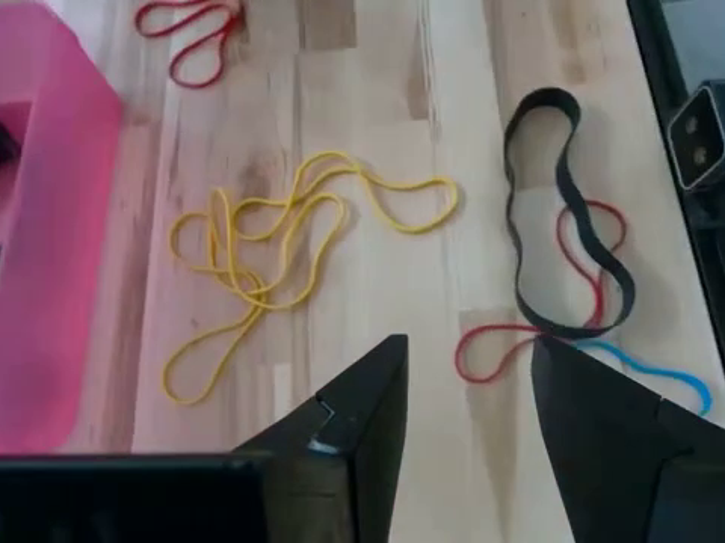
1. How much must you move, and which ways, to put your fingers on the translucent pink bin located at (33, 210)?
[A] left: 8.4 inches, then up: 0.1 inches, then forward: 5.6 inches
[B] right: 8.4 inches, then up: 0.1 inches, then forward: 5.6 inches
A
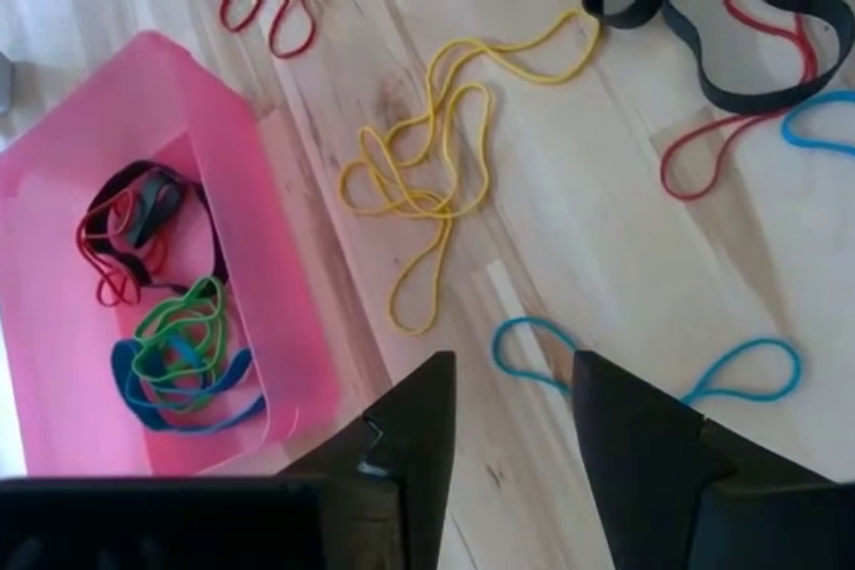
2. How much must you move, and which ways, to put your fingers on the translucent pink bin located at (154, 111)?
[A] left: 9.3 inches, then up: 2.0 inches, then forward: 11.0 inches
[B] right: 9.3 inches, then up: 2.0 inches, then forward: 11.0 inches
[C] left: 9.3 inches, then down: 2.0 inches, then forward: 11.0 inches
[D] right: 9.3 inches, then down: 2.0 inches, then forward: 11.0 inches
A
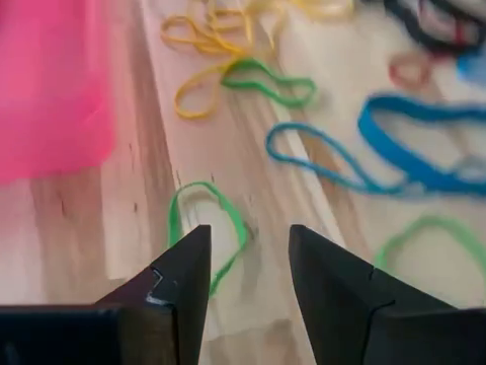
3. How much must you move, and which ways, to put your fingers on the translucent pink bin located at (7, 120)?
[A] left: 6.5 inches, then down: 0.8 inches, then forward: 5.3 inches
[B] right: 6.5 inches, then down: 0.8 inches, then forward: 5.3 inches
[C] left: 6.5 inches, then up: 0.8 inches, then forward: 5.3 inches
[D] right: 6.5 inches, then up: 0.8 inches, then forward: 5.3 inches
C
